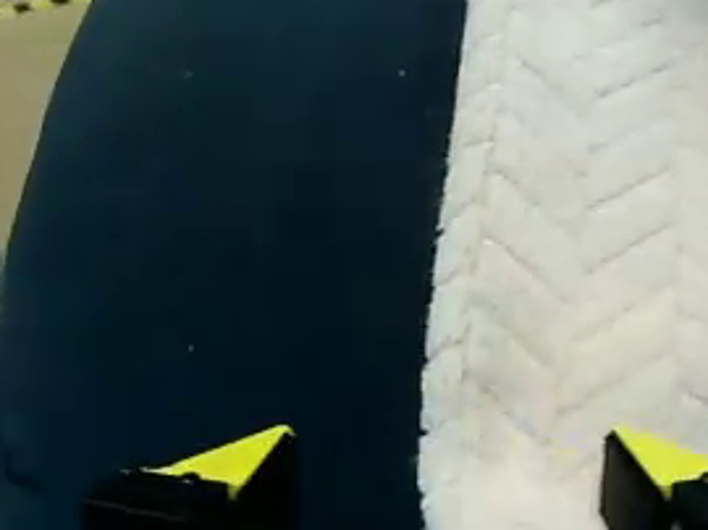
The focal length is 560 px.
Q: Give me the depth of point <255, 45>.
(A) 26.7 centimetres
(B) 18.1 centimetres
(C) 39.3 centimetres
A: (B) 18.1 centimetres
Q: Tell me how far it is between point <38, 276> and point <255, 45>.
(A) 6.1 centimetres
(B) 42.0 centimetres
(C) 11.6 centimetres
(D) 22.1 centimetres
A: (C) 11.6 centimetres
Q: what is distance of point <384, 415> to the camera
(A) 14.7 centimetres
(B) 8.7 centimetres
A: (A) 14.7 centimetres
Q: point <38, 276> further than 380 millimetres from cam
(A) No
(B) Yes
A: (A) No
